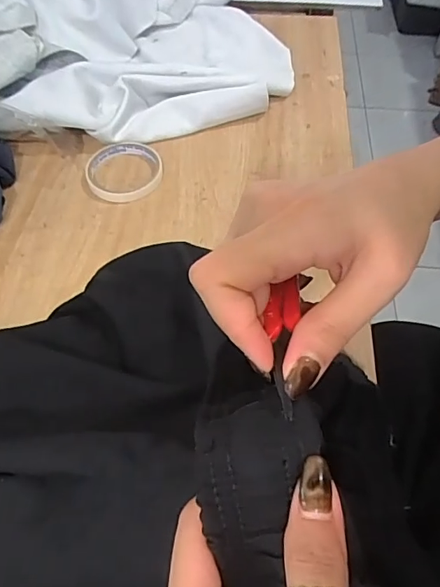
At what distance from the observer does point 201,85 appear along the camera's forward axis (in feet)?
1.957

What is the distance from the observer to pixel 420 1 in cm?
195.2

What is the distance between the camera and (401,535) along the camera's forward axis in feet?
1.129

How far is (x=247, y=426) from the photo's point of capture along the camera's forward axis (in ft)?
0.577

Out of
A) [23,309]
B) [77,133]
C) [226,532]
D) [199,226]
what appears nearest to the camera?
[226,532]

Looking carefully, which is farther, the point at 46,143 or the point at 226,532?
the point at 46,143

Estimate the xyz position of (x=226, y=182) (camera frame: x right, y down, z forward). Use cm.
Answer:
(0.7, -12.9, 55.0)

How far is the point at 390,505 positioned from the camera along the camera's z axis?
0.357 metres

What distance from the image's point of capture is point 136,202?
532 mm

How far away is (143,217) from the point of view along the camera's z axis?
0.520 metres

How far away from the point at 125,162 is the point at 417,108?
1.691 metres

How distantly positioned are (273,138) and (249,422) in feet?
1.558

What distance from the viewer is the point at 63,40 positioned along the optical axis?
642 mm

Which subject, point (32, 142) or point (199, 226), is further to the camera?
point (32, 142)

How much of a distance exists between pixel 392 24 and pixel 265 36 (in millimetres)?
1779

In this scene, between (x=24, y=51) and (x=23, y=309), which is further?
(x=24, y=51)

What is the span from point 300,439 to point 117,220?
1.309ft

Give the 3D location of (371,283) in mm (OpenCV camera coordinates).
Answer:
(57, -4, 179)

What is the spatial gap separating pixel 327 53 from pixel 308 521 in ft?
2.273

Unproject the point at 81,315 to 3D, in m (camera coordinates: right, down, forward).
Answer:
(-0.123, 0.020, 0.421)

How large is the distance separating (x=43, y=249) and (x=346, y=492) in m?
0.369

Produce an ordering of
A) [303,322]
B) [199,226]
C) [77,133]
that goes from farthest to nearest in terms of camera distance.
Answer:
[77,133], [199,226], [303,322]

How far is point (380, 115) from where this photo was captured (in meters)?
1.860
